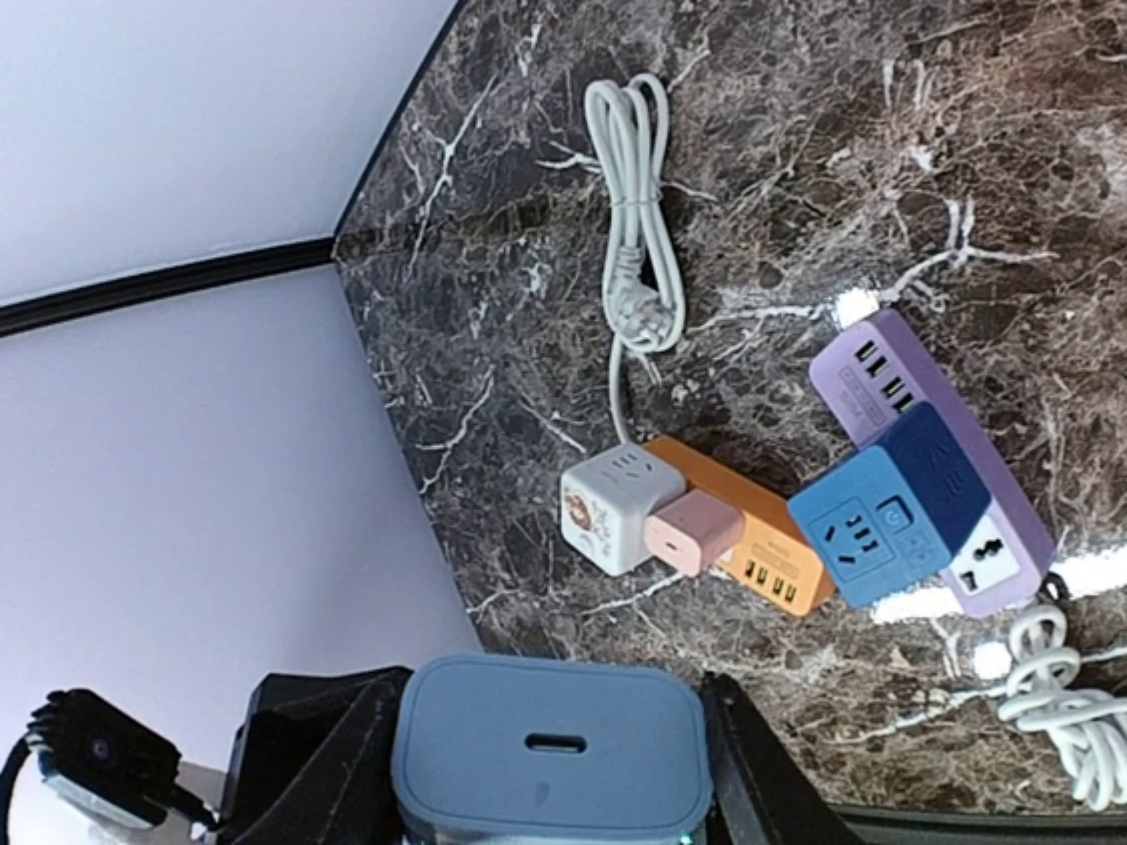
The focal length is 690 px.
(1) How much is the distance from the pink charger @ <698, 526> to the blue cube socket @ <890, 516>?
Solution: Straight line: 5.7 inches.
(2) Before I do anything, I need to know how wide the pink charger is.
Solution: 1.9 inches or so.
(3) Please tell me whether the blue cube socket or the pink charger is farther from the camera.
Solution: My answer is the pink charger.
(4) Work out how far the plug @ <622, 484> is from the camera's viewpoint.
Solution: 15.8 inches from the camera.
